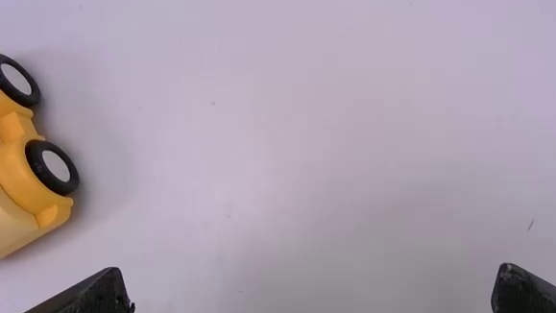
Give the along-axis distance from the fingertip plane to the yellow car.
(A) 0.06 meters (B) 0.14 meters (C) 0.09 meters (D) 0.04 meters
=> A
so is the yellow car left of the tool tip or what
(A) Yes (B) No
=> A
